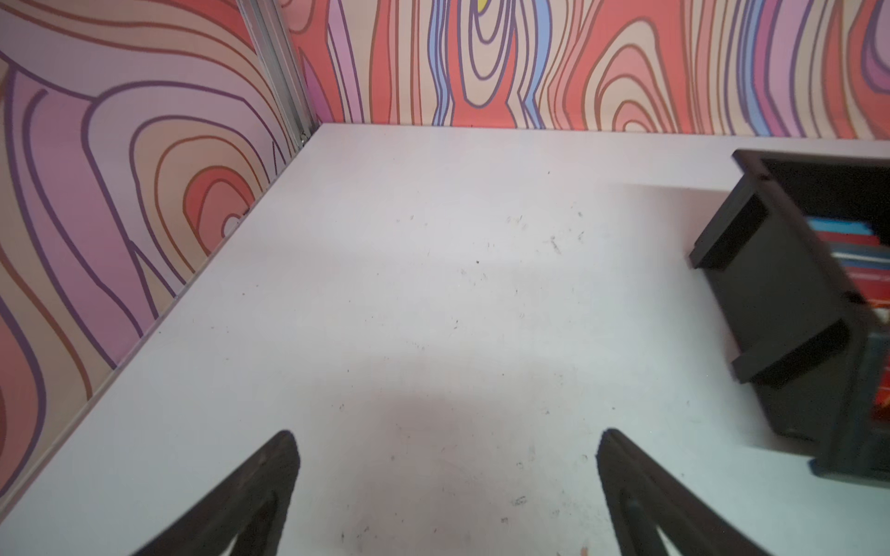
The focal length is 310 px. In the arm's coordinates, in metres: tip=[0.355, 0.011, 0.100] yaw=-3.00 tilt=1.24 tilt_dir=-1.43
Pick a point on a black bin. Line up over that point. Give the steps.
Black bin: at (770, 298)
Where the gripper would land: (450, 510)
Error right in the image ≈ 0.188 m
Error up in the image ≈ 0.085 m
Image right, in the arm's axes = (cos(yaw), sin(yaw)) = (cos(-3.00), sin(-3.00)) = (-0.990, -0.141)
Image up, in the arm's axes = (-sin(yaw), cos(yaw)) = (0.141, -0.990)
Move = error right × image right + error up × image up = 0.188 × (-0.990, -0.141) + 0.085 × (0.141, -0.990) = (-0.174, -0.111) m
Goal = tip + move = (0.355, 0.011) + (-0.174, -0.111) = (0.181, -0.100) m
Distance to move = √((-0.174)² + (-0.111)²) = 0.206 m
Lined up already (within 0.02 m)? 0.206 ≥ 0.02, so no
